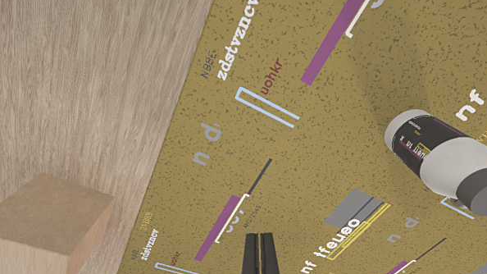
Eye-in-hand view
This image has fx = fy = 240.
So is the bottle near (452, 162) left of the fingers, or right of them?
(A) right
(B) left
A
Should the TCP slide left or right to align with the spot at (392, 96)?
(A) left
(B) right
B
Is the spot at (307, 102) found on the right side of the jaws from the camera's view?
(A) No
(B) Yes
B
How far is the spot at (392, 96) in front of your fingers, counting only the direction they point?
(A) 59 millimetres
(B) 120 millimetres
B
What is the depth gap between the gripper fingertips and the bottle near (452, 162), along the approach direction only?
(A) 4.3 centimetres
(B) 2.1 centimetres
A
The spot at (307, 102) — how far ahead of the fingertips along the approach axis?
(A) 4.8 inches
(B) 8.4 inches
A
